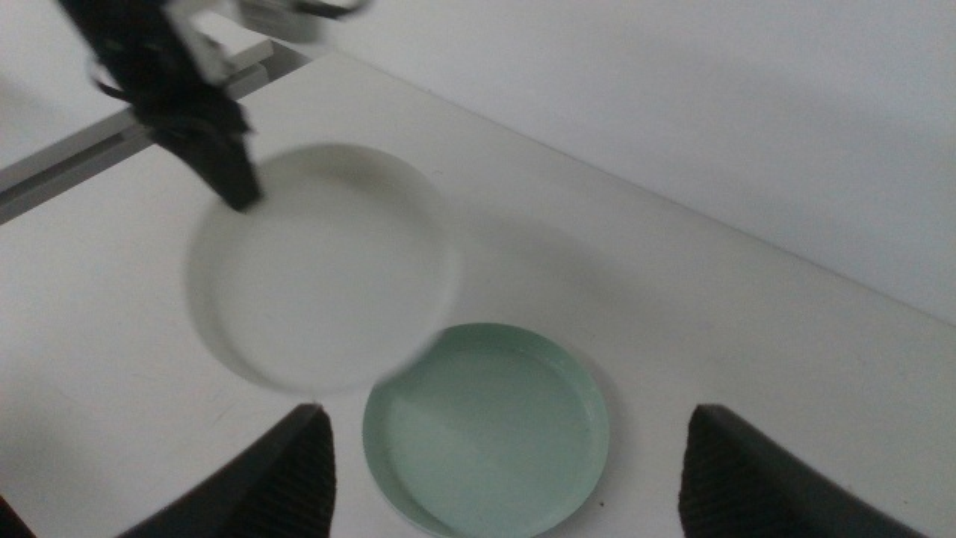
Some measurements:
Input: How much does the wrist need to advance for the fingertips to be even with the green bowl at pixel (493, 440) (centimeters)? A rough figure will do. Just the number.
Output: 33
